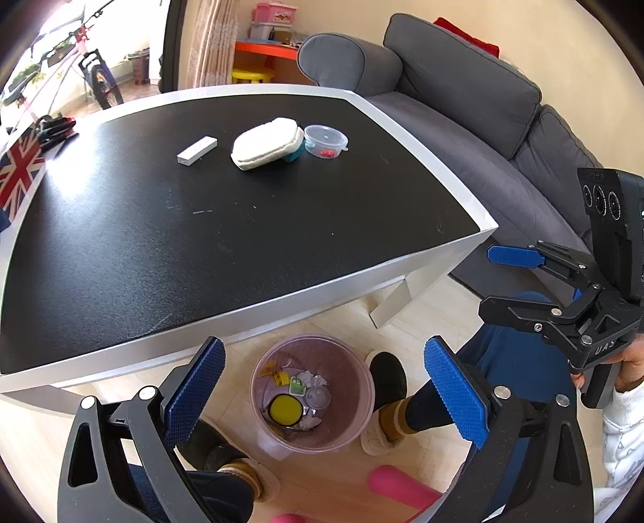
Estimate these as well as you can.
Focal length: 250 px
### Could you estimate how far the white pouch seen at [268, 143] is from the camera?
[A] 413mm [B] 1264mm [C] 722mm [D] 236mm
D

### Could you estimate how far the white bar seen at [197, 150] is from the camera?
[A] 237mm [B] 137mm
A

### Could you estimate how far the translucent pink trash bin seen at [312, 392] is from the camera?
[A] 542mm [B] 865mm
A

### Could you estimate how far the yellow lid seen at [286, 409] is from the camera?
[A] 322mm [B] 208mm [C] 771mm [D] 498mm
D

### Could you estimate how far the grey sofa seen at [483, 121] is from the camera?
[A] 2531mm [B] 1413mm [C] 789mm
C

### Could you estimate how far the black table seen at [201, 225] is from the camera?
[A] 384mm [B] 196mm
B

